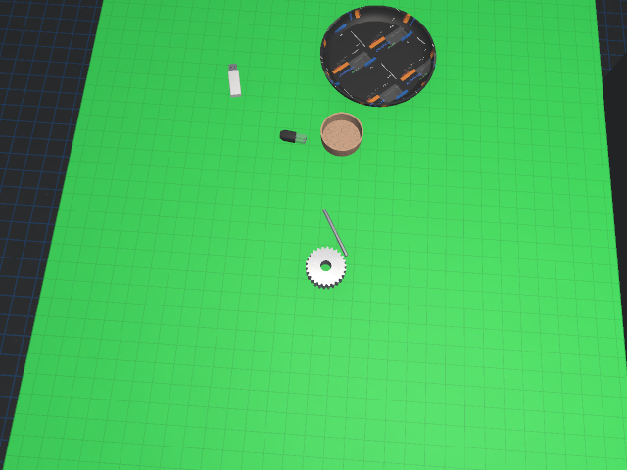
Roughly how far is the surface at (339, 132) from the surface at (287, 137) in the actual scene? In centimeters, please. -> 7.5 centimeters
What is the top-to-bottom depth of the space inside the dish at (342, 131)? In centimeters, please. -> 1.7 centimeters
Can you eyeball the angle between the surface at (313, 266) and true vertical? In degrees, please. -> 88 deg
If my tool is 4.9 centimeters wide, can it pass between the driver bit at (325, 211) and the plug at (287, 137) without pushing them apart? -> Yes
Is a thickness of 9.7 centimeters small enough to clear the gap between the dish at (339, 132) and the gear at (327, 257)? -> Yes
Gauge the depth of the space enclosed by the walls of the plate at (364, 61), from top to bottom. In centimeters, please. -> 1.7 centimeters
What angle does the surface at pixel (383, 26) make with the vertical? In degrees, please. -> 89 deg
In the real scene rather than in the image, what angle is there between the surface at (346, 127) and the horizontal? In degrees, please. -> 1 deg
